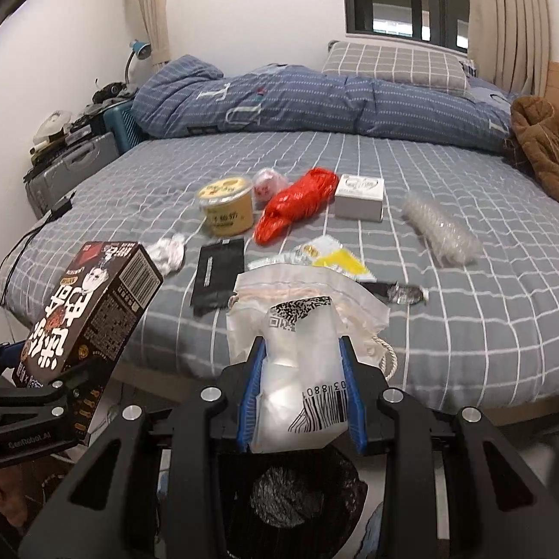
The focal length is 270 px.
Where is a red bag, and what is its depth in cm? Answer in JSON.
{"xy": [301, 201], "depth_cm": 34.7}
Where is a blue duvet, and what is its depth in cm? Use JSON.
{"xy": [189, 97], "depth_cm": 86.0}
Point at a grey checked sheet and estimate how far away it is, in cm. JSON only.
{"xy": [521, 305], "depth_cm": 25.3}
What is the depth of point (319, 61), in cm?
100.2
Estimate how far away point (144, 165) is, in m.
0.715
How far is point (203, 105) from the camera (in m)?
0.838
